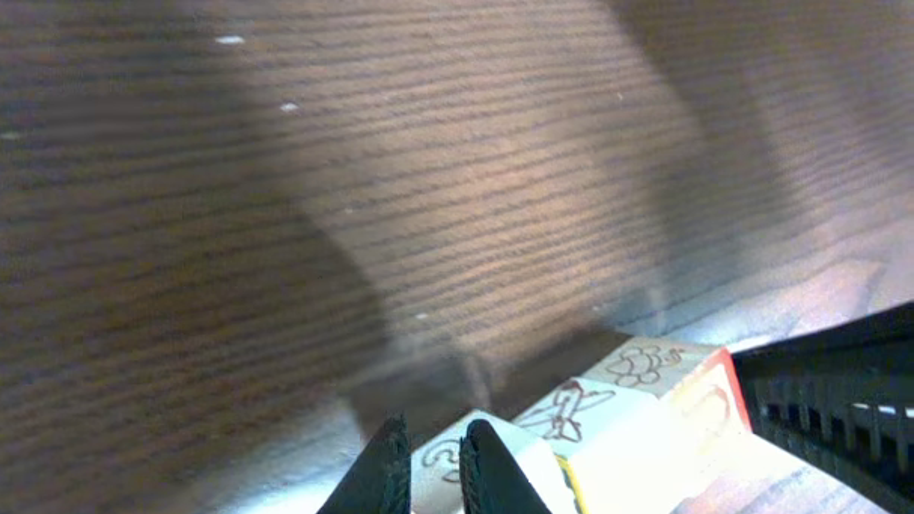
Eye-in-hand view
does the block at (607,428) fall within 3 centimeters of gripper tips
No.

